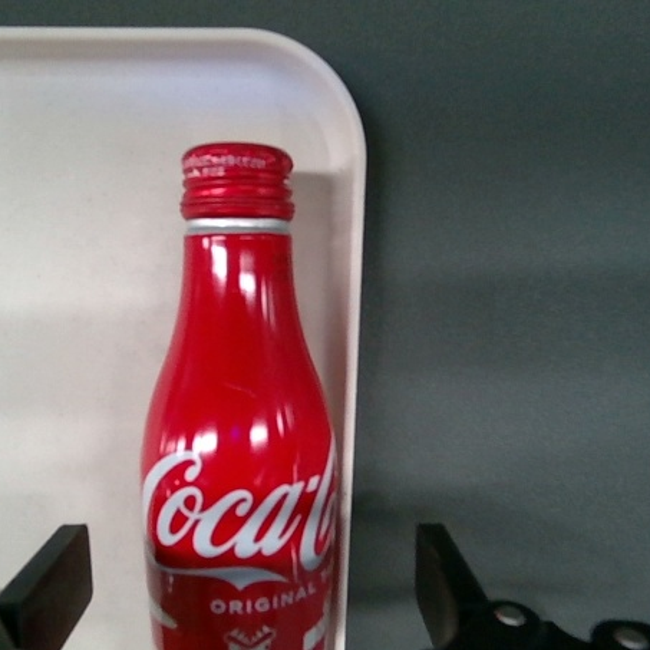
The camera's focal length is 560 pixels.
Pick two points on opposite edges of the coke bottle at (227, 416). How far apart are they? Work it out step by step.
True span ≈ 4.7 cm
Edge pixels: (148, 416), (327, 416)
Apparent span = 327 − 148 = 179 px
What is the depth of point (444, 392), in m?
0.177
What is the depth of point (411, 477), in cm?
18.1
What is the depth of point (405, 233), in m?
0.170
